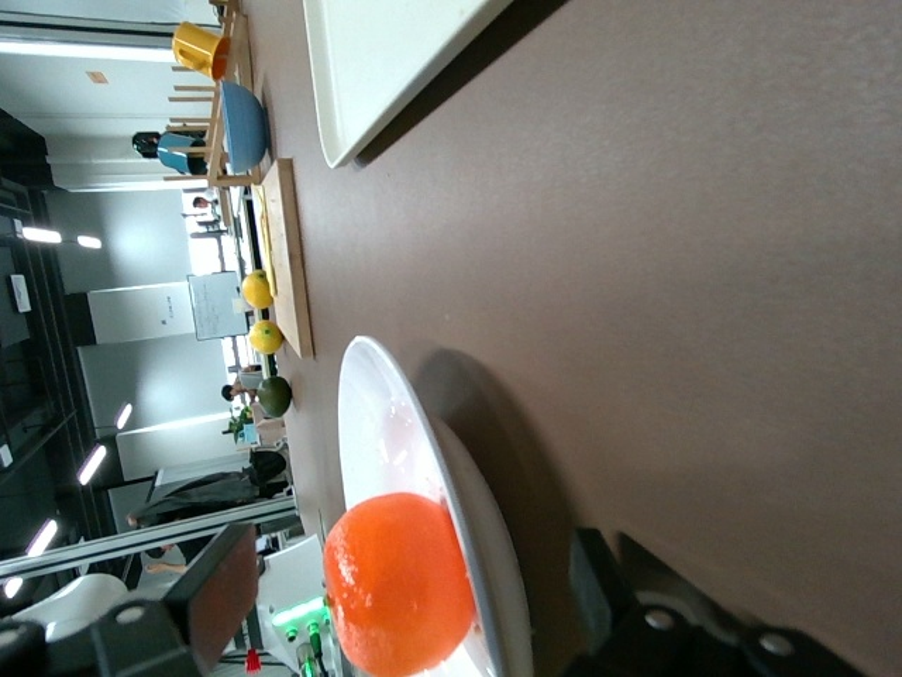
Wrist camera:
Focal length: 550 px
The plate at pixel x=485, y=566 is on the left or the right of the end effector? Right
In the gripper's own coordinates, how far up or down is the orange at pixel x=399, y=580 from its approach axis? Down by 35 mm
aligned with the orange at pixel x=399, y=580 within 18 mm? Nope
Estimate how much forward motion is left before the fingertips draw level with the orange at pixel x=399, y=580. 38 mm
